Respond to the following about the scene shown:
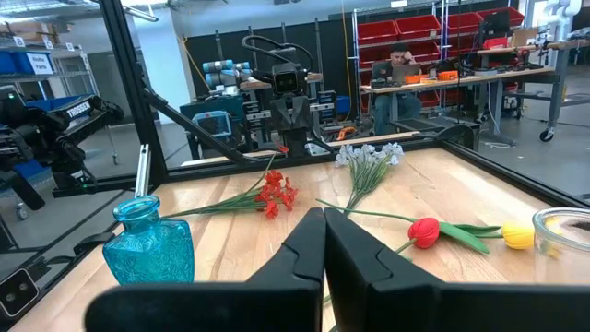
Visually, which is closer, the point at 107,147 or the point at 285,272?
the point at 285,272

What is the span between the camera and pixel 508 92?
141.94 inches

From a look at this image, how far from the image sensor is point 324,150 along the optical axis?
785 millimetres

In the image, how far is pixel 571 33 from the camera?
113.47 inches

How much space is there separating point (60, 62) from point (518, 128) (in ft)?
19.684

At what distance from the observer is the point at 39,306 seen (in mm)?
366

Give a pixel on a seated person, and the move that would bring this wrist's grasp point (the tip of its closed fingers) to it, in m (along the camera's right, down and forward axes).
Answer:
(402,59), offset (1.199, -1.245, 3.242)

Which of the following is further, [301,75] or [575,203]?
[301,75]

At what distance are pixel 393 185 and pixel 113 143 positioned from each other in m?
4.664

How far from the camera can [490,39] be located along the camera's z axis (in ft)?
11.689

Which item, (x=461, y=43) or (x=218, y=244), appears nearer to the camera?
(x=218, y=244)

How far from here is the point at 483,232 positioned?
1.272ft

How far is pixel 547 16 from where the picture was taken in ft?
9.576

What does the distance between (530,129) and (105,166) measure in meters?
5.234

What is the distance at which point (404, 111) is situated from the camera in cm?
328.6

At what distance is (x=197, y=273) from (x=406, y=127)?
2.166 metres

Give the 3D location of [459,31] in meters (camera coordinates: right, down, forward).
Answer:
(2.000, -1.659, 3.596)

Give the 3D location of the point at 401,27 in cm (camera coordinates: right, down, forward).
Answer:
(138.7, -184.0, 386.9)
